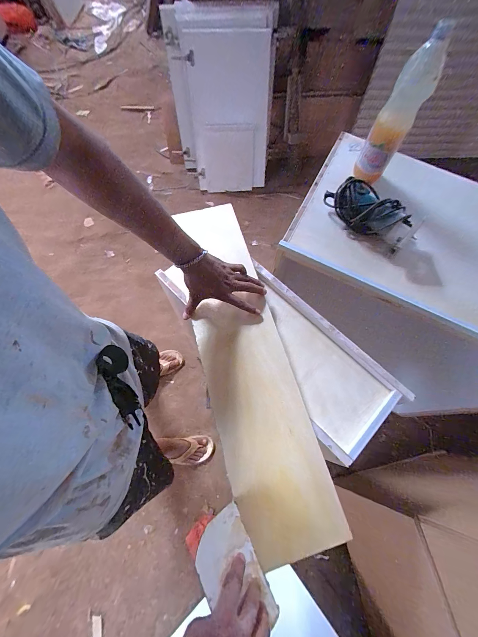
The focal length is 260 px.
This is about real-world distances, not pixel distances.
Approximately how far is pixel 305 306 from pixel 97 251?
1598 millimetres

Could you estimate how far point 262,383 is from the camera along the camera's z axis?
52.3 cm

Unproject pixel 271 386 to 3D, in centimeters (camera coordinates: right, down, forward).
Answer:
(6.4, 13.4, 51.9)

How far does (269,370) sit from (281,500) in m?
0.221

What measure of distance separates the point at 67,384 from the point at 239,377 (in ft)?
1.069

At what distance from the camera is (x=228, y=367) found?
1.763 ft

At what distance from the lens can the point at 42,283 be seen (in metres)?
0.233

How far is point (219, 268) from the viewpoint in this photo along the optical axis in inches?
20.83

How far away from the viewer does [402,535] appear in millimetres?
1000

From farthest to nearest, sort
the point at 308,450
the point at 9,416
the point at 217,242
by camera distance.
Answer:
the point at 217,242
the point at 308,450
the point at 9,416

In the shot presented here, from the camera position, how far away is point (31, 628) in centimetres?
95.0

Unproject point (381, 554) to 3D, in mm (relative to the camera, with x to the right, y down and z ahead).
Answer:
(544, 900, 1005)

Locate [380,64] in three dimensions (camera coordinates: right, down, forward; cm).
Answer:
(21.5, -38.6, 40.0)

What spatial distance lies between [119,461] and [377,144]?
3.070 feet

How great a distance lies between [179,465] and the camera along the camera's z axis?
1176 mm

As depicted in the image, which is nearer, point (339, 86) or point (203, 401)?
point (339, 86)

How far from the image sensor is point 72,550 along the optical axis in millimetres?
1044

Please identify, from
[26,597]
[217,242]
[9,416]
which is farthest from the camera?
[26,597]

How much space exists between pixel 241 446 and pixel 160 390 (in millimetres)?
913

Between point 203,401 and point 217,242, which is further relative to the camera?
point 203,401

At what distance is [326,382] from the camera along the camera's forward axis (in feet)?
1.876

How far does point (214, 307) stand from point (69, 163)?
32.5cm

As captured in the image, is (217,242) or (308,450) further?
(217,242)
